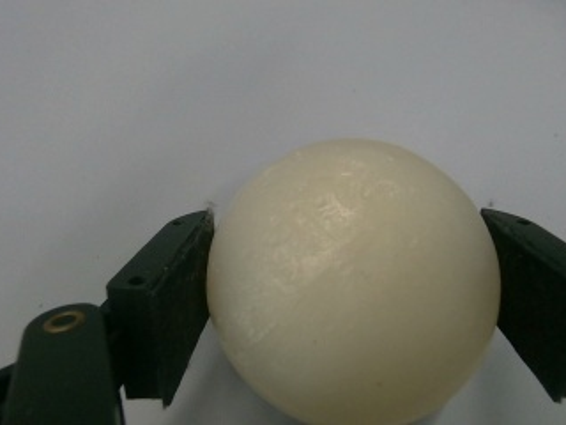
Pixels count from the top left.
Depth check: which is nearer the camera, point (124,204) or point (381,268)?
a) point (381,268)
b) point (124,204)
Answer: a
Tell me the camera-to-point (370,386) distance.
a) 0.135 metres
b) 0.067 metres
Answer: b
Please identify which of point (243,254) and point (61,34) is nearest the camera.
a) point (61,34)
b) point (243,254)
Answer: b
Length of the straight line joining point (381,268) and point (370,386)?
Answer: 0.021 metres.
